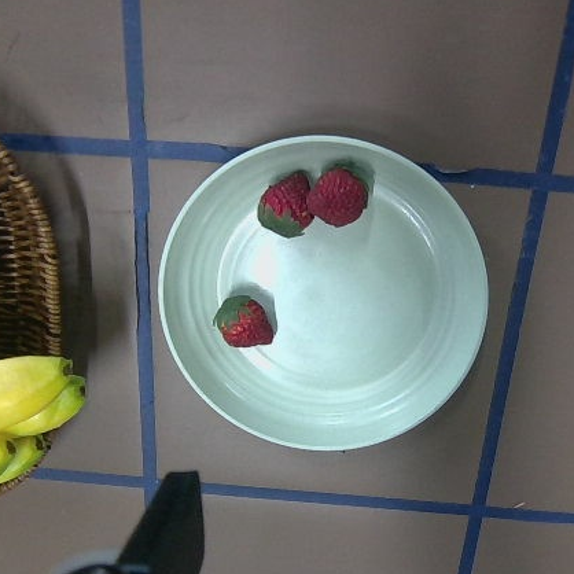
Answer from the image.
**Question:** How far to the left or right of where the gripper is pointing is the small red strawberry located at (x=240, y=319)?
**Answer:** left: 8.0 cm

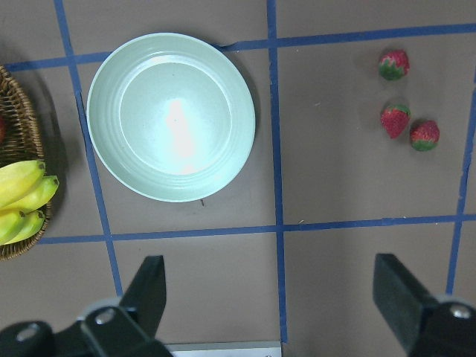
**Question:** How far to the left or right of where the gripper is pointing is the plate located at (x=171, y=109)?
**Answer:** left: 10.5 cm

